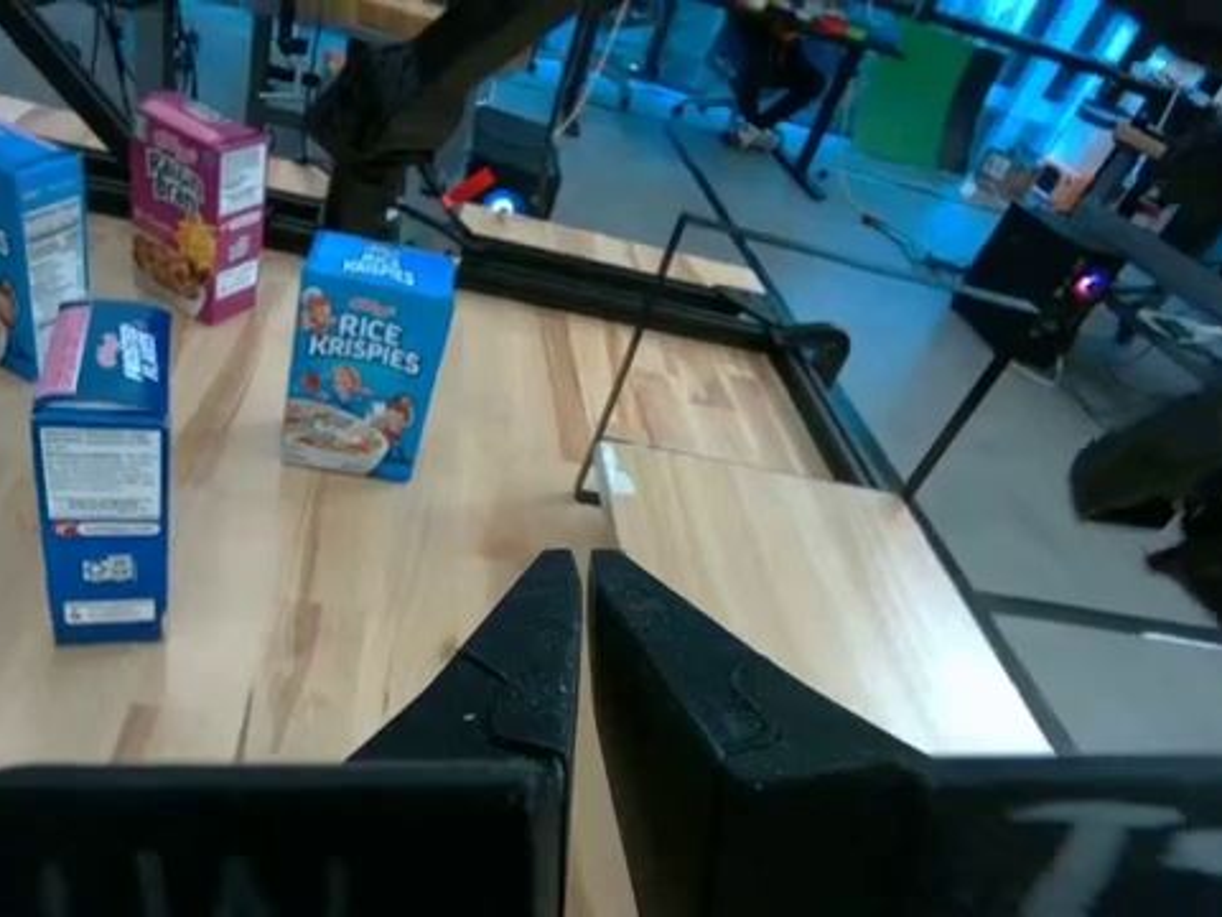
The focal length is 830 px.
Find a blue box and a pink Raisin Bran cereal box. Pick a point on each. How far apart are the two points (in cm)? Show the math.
Blue box: at (380, 289), depth ≈ 39.3 cm
Pink Raisin Bran cereal box: at (199, 154), depth ≈ 47.7 cm
Difference in the image plane ≈ 15.3 cm
Depth difference = 47.7 - 39.3 = 8.4 cm
Distance = √(difference in the image plane² + depth difference²) = √(15.3² + 8.4²) = 17.5 cm
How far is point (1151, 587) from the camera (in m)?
2.219
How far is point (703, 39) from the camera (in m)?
4.340
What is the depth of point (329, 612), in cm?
38.2
